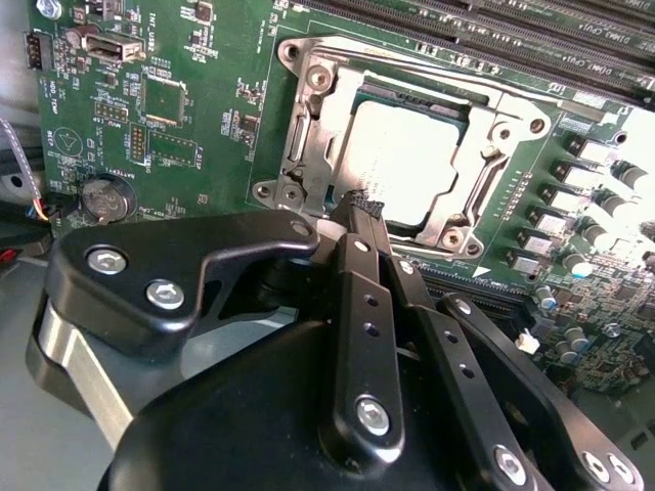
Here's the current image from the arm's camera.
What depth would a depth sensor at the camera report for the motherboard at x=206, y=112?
16 cm

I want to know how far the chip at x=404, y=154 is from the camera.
15 cm

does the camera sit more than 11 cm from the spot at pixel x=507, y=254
yes

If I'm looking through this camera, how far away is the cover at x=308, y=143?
15 cm

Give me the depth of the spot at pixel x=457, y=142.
15 cm

